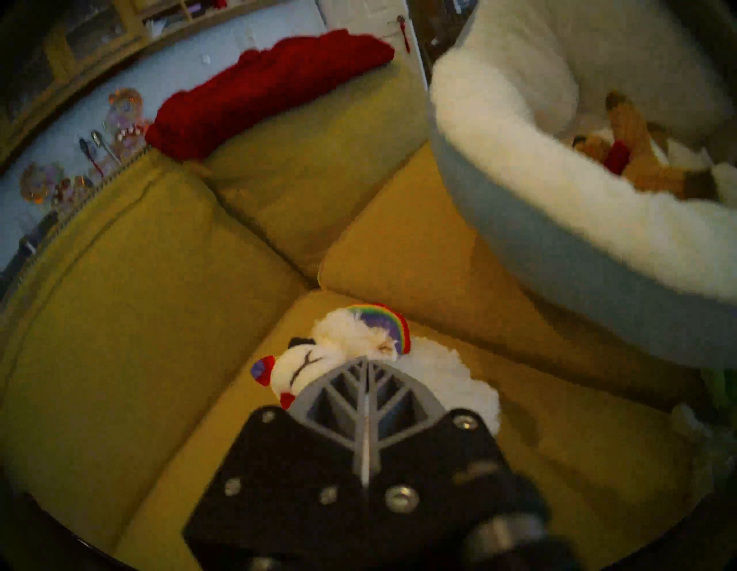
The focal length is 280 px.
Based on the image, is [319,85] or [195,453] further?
[319,85]

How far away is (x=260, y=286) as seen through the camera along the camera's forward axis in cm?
43.5

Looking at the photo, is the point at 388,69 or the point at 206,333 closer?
the point at 206,333

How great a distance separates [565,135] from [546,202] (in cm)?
26.8

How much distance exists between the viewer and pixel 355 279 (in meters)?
0.410

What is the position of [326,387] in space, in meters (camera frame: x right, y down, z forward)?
(-0.014, 0.037, 0.098)

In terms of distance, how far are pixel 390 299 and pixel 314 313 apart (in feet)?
0.364

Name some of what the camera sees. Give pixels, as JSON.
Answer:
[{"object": "lamb", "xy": [442, 374]}]

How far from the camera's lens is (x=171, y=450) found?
325mm

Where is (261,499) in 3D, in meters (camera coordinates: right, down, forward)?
(-0.023, 0.046, 0.053)

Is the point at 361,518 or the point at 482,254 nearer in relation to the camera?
the point at 361,518

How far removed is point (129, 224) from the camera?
0.331 metres

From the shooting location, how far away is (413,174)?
513mm

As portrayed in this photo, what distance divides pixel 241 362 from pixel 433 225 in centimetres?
34.3

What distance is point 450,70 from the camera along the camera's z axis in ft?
0.778

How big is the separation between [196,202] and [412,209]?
33.2 centimetres

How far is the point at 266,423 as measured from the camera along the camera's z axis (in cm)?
7.7

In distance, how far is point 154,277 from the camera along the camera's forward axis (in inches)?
13.23
